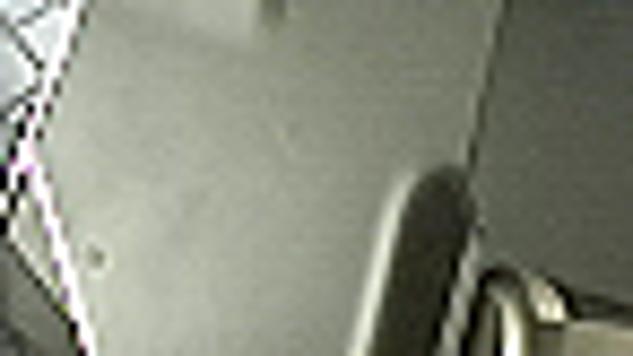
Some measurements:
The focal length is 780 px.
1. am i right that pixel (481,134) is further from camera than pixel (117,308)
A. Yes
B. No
A. Yes
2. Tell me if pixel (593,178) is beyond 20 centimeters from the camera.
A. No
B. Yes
B. Yes
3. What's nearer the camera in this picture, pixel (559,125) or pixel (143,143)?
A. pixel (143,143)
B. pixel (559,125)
A. pixel (143,143)
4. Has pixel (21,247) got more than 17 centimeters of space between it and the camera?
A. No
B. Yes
B. Yes
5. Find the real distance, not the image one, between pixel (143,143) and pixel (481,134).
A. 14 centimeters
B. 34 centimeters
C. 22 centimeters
C. 22 centimeters
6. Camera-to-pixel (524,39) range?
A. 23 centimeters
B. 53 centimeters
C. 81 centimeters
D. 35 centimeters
B. 53 centimeters
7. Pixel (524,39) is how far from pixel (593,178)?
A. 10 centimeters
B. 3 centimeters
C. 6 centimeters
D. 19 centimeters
A. 10 centimeters
